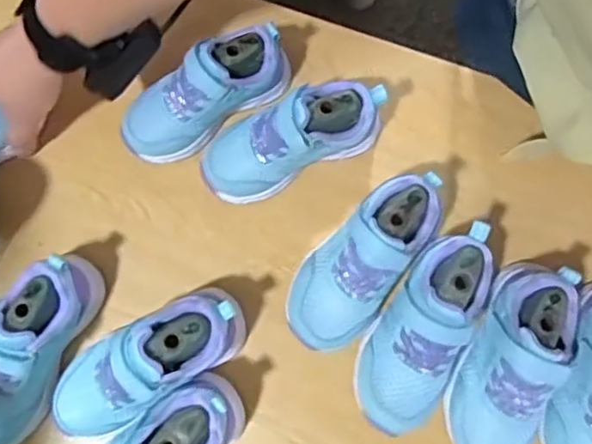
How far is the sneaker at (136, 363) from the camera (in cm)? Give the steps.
Edges: (52, 420), (237, 303)
Physical size across the line of sight ≈ 16.3 cm
Size in pixels = sqrt((237 - 52)^2 + (420 - 303)^2) = 219 px
Focal length ≈ 660 px
Depth = focal length * physical size / size in pixels = 660 * 16.3 / 219 = 49.1 cm
